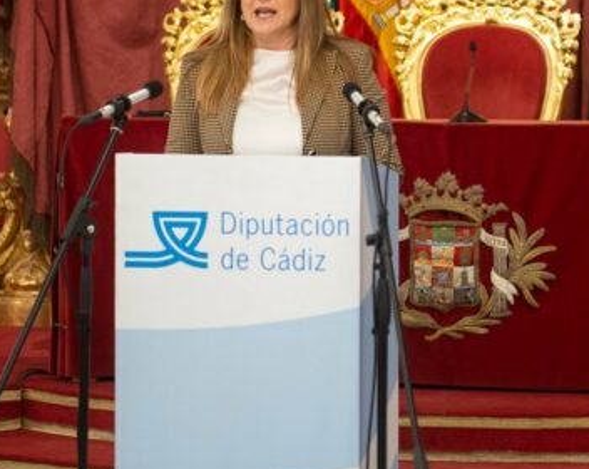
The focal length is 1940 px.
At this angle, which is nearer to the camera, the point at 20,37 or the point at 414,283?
the point at 414,283

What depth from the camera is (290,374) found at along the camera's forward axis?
11.3 feet

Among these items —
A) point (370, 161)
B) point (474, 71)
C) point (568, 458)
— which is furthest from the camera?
point (474, 71)

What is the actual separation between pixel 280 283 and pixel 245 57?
0.61 m

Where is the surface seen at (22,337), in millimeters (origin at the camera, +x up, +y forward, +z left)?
(-180, 3413, 475)

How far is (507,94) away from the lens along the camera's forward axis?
23.3 ft

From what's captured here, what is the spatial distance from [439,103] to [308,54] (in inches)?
133

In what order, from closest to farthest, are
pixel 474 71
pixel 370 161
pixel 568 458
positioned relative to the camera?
pixel 370 161 → pixel 568 458 → pixel 474 71

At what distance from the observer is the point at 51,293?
653cm

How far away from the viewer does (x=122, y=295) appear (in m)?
3.51

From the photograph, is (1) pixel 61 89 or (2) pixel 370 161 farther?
(1) pixel 61 89

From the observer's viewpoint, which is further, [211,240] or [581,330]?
[581,330]

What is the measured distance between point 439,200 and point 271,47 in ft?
6.67

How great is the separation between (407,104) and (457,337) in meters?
1.58

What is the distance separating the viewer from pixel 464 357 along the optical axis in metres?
5.82

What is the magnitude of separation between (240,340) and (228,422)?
0.49 feet

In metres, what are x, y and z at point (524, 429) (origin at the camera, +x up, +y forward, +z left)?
(-0.54, 5.40, -0.64)

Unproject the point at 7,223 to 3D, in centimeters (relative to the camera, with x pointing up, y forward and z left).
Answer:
(4, 789, 116)

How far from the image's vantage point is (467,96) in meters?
6.43

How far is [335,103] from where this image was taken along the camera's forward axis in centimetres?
376

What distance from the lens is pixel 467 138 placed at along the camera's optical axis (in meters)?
5.84

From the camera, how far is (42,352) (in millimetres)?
6798

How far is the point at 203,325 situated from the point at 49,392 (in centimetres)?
247
